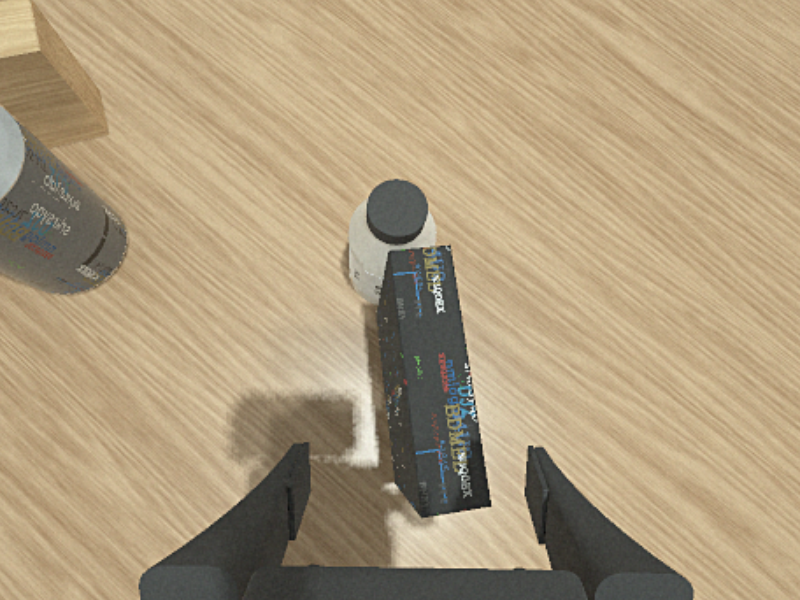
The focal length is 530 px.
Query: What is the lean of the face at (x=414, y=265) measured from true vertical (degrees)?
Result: ~90 deg
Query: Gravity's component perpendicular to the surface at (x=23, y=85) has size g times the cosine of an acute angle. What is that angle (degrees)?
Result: ~90 deg
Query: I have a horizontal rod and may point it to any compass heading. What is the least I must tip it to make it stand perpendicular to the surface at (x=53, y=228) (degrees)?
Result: ~0 deg
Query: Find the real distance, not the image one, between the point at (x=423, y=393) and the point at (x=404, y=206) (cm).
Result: ~9.4 centimeters
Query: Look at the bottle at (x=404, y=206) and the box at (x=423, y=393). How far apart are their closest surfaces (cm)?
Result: ~0.6 centimeters
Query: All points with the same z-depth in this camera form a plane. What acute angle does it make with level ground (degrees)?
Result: ~14 deg
